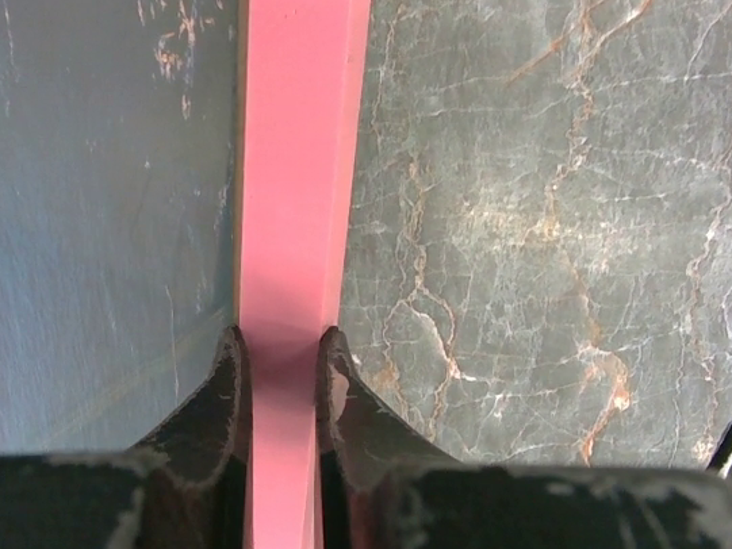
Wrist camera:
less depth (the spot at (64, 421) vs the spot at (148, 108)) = the spot at (148, 108)
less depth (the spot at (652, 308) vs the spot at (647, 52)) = the spot at (647, 52)
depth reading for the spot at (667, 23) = 18.8cm
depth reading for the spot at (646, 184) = 20.9cm
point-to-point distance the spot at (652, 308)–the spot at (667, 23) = 9.8cm
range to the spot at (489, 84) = 19.6cm
